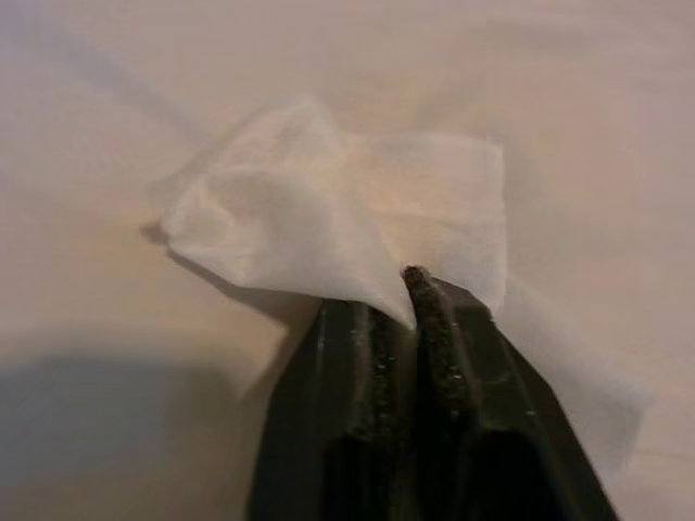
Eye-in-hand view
Query: Would you say point (35, 347) sits under 200 millimeters away from the camera? Reply YES or NO.
Result: YES
Query: What's the camera depth reading for point (433, 226)? Give it in mm.
Result: 105 millimeters
Query: What's the distance to the crumpled white tissue at pixel (294, 217) from the camera position? Give it in mm.
Result: 86 millimeters
Query: For this photo, is point (371, 258) or point (471, 237) closer to the camera?
Result: Point (371, 258)
Query: Determine whether point (249, 126) is positioned at a distance of less than 40 millimeters from the camera. Reply YES or NO.
Result: NO
Query: ok so point (291, 244) and point (376, 175), which one is further away from the camera in this shot
Result: Point (376, 175)
